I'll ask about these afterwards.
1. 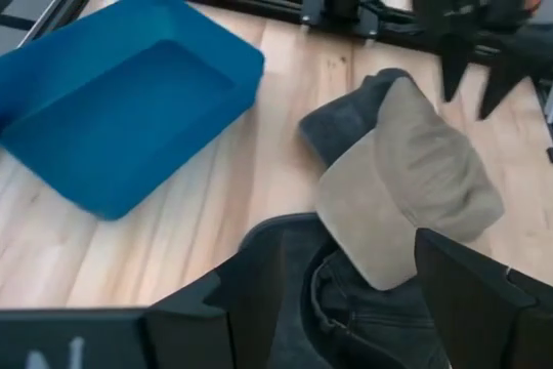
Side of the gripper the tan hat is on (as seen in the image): right
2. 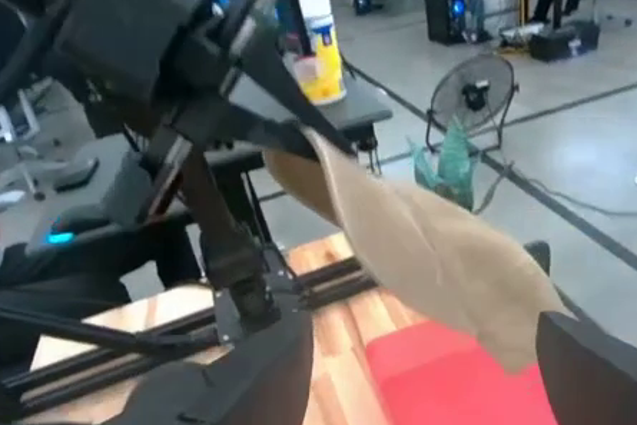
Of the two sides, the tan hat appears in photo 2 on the right.
